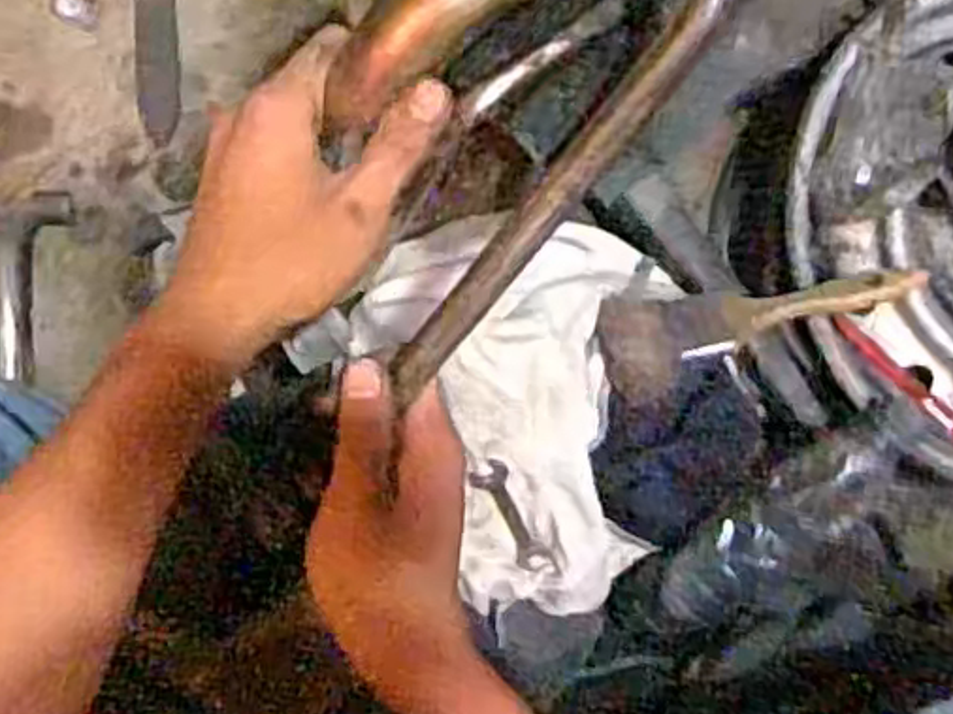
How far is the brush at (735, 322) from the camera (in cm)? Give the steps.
Opposite edges: (626, 399), (923, 272)
Actual span parallel to the image plane ≈ 20.4 cm
Apparent span = √((923 − 626)² + (399 − 272)²) = 323 px
Focal length ≈ 1180 px
Distance from the camera = focal length × actual span / apparent span = 1180 × 20.4 / 323 = 74.5 cm
